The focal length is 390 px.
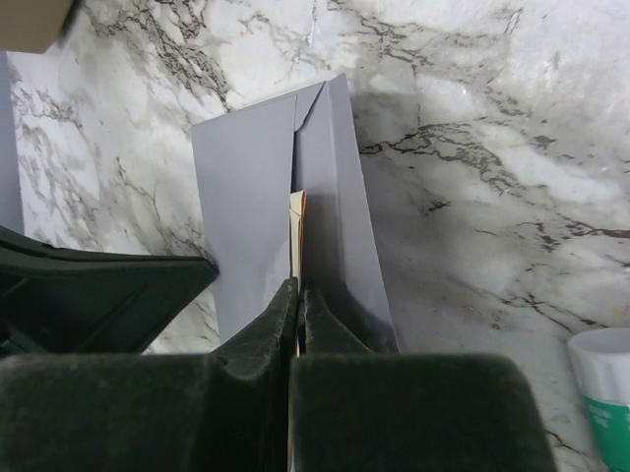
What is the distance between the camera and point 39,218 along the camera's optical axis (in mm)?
432

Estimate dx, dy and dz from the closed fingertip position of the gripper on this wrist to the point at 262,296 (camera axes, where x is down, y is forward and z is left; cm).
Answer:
(1.0, 4.6, 2.2)

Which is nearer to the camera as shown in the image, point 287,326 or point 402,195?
point 287,326

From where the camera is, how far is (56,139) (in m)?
0.352

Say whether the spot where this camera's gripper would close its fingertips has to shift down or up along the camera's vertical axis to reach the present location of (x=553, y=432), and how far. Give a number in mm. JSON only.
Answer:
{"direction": "down", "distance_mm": 42}

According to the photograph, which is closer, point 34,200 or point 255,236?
point 255,236

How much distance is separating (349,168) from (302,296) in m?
0.048

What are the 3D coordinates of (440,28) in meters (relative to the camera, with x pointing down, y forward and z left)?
(-0.066, 0.120, -0.038)

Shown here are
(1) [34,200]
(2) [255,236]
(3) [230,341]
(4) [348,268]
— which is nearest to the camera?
(3) [230,341]

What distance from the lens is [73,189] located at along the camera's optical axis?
13.66 inches

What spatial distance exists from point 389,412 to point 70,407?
0.026 metres

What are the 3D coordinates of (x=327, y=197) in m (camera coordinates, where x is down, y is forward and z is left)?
(-0.016, 0.148, -0.004)

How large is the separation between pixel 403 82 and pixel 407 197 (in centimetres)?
3.9

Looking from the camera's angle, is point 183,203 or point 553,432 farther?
point 183,203

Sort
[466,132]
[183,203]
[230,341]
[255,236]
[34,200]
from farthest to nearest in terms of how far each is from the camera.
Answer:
[34,200], [183,203], [255,236], [466,132], [230,341]

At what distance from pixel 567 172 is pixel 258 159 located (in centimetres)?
12.2

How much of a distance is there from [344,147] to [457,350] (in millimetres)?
83

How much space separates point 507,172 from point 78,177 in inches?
13.67

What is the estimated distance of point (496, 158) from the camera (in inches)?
4.59

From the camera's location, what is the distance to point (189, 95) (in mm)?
209

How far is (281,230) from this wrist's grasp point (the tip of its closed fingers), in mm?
37

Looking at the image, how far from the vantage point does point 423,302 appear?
142 millimetres

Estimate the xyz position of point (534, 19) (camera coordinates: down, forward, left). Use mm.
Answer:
(-60, 104, -59)

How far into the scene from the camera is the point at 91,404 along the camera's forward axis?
3.1 centimetres

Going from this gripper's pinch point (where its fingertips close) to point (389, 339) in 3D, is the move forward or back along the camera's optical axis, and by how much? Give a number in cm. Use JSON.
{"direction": "back", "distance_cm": 1.8}

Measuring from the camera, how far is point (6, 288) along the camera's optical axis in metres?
0.162

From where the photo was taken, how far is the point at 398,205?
0.463 ft
